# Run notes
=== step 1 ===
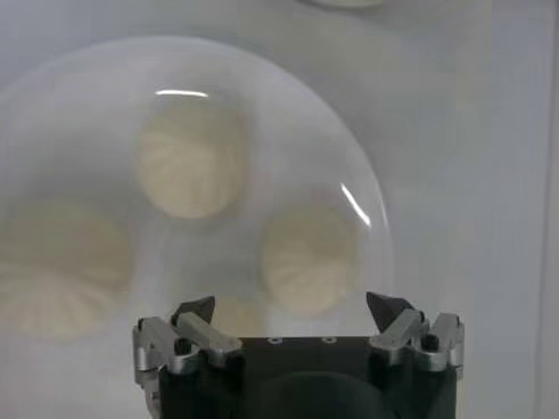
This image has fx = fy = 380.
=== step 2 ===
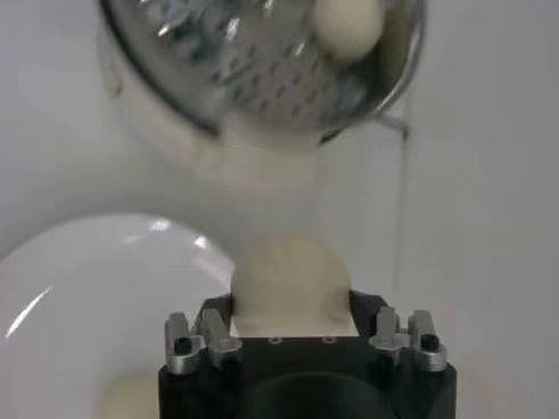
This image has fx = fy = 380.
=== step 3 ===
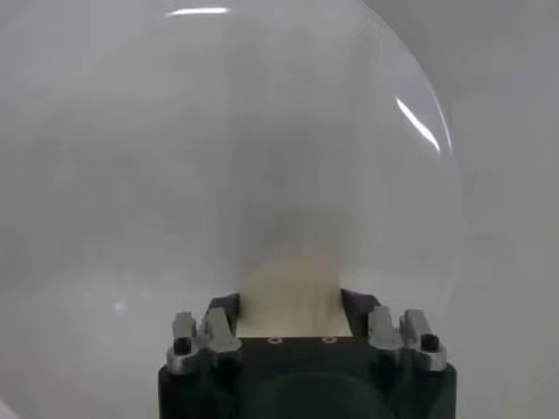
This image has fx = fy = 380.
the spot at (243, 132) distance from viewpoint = 239 mm.
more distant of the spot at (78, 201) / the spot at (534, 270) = The spot at (534, 270).
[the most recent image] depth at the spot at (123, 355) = 222 mm.
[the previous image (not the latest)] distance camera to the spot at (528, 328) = 732 mm.
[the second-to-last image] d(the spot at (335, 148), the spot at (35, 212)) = 397 mm.
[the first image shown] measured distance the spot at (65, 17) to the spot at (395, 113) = 271 mm.
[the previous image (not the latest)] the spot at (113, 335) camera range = 400 mm.
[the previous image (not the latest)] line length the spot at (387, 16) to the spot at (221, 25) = 174 mm.
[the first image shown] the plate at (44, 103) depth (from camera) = 220 mm.
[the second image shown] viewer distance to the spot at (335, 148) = 570 mm.
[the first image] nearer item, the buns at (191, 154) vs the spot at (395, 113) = The buns at (191, 154).
